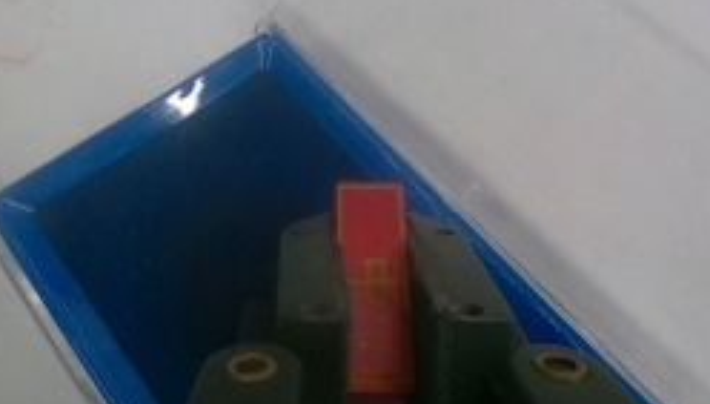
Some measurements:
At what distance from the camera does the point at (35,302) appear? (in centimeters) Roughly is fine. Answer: 13
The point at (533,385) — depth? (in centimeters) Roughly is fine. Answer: 7
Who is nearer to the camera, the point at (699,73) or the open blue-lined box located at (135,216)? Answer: open blue-lined box located at (135,216)
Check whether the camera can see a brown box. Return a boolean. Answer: False
